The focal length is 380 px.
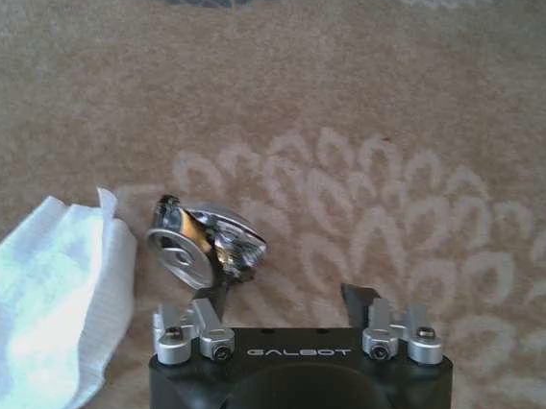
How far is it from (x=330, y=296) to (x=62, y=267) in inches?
7.10

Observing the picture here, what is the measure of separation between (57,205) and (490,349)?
325 mm

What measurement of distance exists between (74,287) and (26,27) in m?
0.325

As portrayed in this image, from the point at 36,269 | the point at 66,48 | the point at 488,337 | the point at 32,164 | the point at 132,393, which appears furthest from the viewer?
the point at 66,48

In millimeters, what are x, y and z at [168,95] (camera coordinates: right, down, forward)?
(-101, -106, 364)

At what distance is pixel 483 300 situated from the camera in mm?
280

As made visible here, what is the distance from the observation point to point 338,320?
0.257 metres

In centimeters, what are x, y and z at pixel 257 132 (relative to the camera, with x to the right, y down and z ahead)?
(-1.5, -6.7, 35.1)

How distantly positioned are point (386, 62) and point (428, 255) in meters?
0.253

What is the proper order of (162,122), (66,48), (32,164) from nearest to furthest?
(32,164) < (162,122) < (66,48)

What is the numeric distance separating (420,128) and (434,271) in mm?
162

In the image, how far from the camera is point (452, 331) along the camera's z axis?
0.862 feet

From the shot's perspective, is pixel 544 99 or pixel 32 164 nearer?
pixel 32 164

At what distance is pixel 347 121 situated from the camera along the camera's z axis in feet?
1.229

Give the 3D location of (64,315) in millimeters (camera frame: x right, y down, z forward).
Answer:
(-124, 66, 220)

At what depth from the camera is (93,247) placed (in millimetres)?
247

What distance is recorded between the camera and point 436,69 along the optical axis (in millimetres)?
446

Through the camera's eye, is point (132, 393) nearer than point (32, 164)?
Yes

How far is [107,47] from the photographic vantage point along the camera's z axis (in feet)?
1.291

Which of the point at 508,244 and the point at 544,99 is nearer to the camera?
the point at 508,244

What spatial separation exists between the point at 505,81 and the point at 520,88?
1.9 centimetres

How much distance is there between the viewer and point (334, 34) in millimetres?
463

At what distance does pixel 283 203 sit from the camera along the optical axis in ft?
1.008
